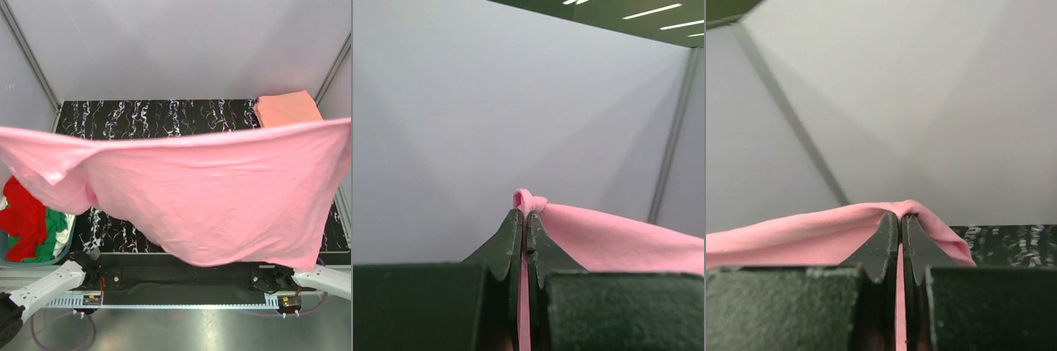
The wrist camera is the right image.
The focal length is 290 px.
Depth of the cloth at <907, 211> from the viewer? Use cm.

roughly 13.7 cm

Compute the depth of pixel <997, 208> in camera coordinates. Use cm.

roughly 92.7 cm

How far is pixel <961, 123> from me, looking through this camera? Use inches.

roughly 31.5 in

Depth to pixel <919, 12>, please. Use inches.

roughly 26.4 in

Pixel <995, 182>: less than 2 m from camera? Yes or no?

yes

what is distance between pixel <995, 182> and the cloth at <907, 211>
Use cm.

roughly 80.4 cm

